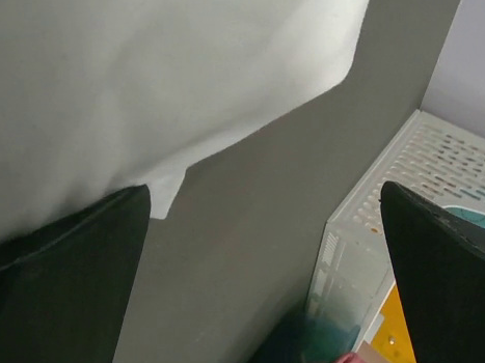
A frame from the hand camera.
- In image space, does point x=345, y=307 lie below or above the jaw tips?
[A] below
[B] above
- A
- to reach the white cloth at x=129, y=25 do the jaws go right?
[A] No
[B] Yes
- A
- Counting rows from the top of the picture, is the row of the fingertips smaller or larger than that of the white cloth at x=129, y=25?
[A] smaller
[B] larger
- B
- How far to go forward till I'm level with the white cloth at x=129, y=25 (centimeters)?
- 1.1 centimeters
